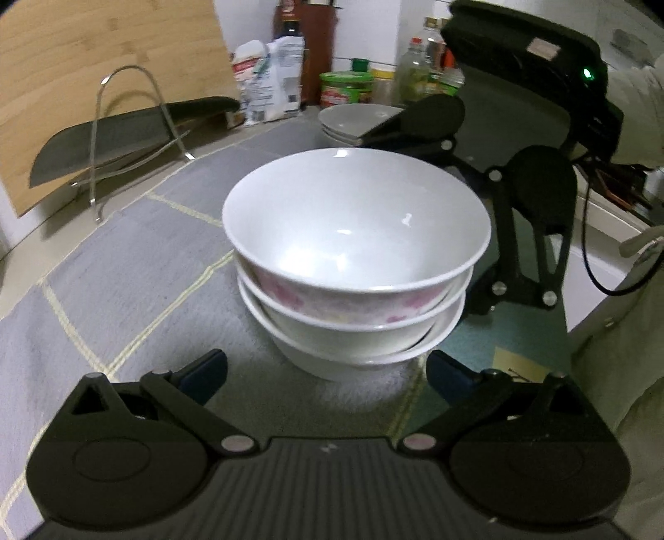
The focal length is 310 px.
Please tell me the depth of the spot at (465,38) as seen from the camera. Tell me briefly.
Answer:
The depth is 4.6 in.
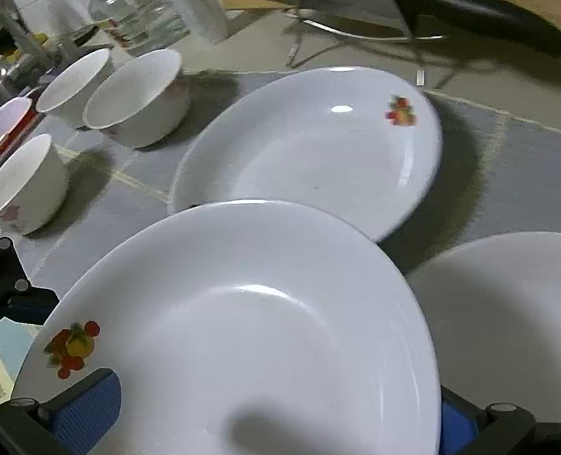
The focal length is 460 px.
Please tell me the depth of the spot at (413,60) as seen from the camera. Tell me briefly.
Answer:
The depth is 14.2 in.
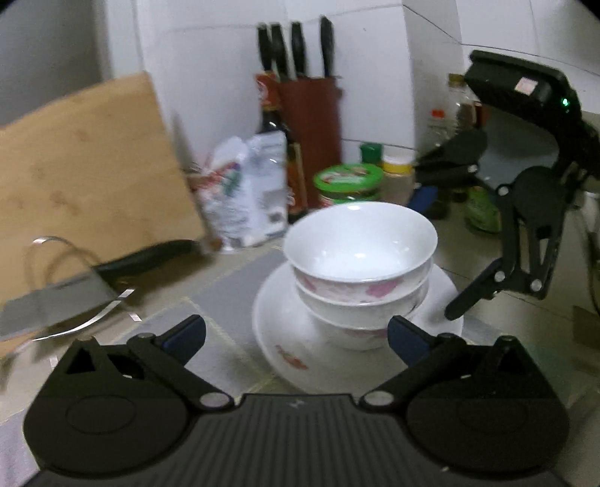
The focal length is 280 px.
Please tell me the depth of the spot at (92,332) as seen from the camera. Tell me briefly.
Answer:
The depth is 11.5 in.
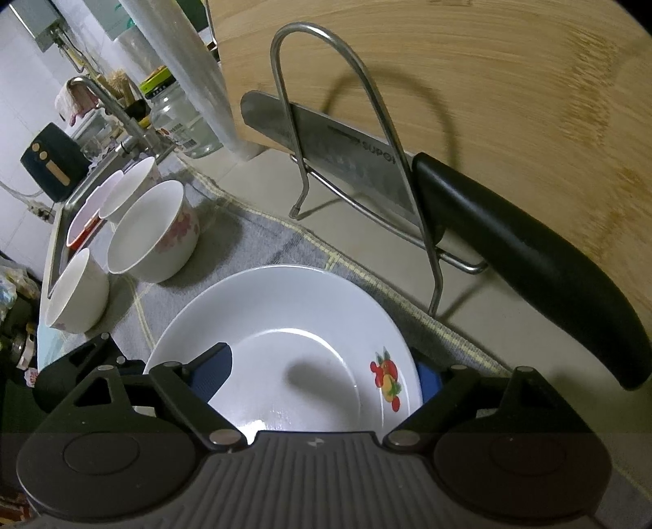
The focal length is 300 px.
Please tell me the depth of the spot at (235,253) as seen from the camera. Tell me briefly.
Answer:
The depth is 10.0 in.
